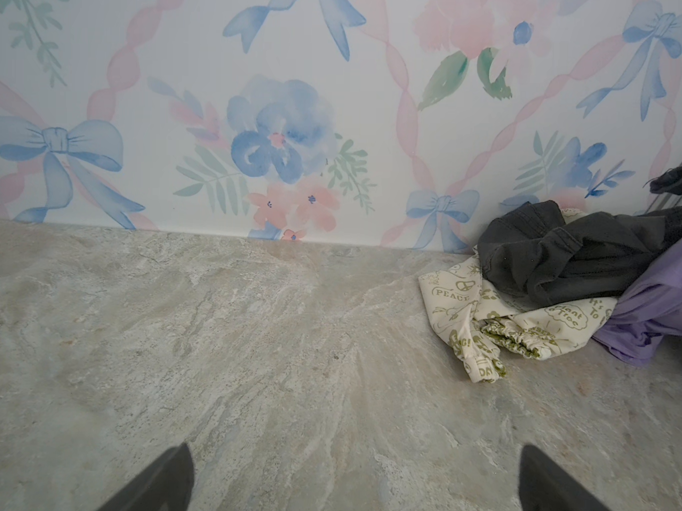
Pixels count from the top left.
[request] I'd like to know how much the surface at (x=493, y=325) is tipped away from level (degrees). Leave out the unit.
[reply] 14
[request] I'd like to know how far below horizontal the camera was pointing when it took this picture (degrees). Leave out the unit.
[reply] 32
